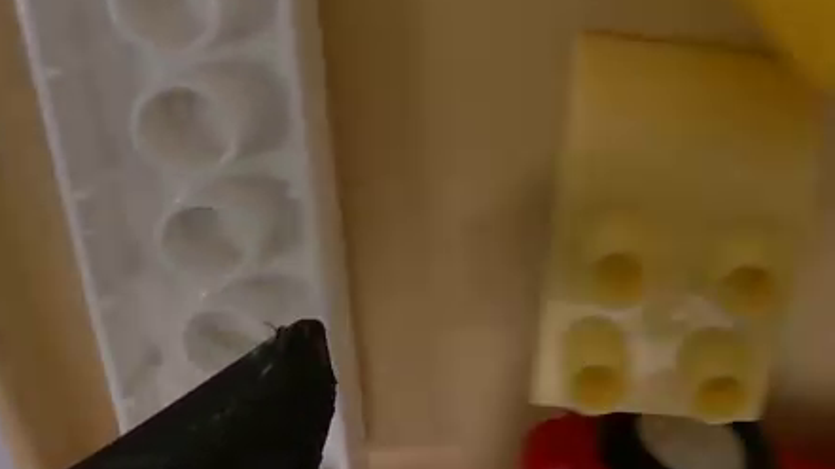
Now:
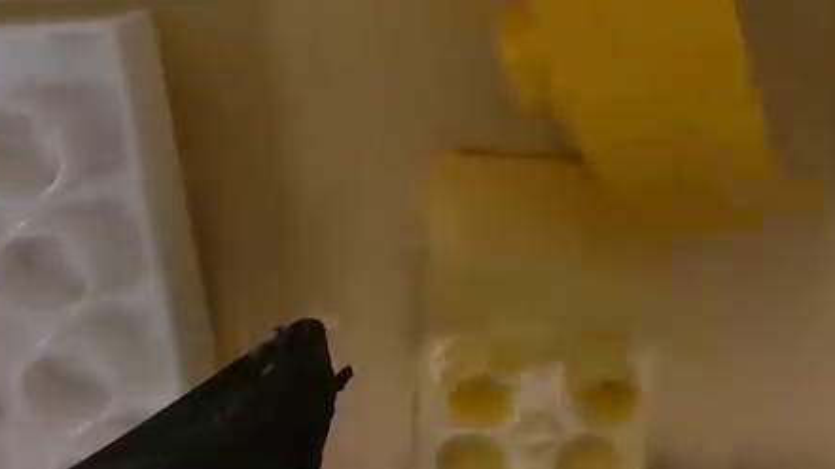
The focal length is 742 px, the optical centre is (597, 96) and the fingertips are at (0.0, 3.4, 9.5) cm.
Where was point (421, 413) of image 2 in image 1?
[550, 290]
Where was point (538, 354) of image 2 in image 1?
[676, 235]
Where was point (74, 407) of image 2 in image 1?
[207, 264]
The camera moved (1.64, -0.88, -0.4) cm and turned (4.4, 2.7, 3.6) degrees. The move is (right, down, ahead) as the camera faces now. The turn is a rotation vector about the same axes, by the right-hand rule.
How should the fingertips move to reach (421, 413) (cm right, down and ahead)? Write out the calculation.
Same point in image 1: (550, 290)
Lens distortion: small
Without the rotation = (550, 290) rotated by (-4.4, -2.7, -3.6) degrees = (528, 357)
Shift in x = 528 - 421 = 107 px
Pixels from centre = 528 - 597 = -69 px
Depth = (focal length * move right - pixels from centre * move ahead) / shift = (742 * 1.64 - (-69) * (-0.4)) / 107 = (1216.88 - 27.6) / 107 = 1189.28 / 107 = 11.1 cm
Right of the camera = (x - centre x) * depth / focal length = (421 - 597) * 11.1 / 742 = -2.6 cm
Down from the camera = (y - centre y) * depth / focal length = (413 - 96) * 11.1 / 742 = 4.7 cm
Offset = (right, down, depth) - fingertips = (-2.6, 4.7, 11.1) - (0.0, 3.4, 9.5) = (-2.6, 1.3, 1.6) cm
Is that point where the fingertips would close? no
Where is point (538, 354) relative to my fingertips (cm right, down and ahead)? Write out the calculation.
Same point in image 1: (676, 235)
Lens distortion: small
Without the rotation = (676, 235) rotated by (-4.4, -2.7, -3.6) degrees = (652, 290)
Shift in x = 652 - 538 = 114 px
Pixels from centre = 652 - 597 = 55 px
Depth = (focal length * move right - pixels from centre * move ahead) / shift = (742 * 1.64 - 55 * (-0.4)) / 114 = (1216.88 - (-22)) / 114 = 1238.88 / 114 = 10.9 cm
Right of the camera = (x - centre x) * depth / focal length = (538 - 597) * 10.9 / 742 = -0.9 cm
Down from the camera = (y - centre y) * depth / focal length = (354 - 96) * 10.9 / 742 = 3.8 cm
Offset = (right, down, depth) - fingertips = (-0.9, 3.8, 10.9) - (0.0, 3.4, 9.5) = (-0.9, 0.4, 1.4) cm
Is that point where the fingertips would close? maybe
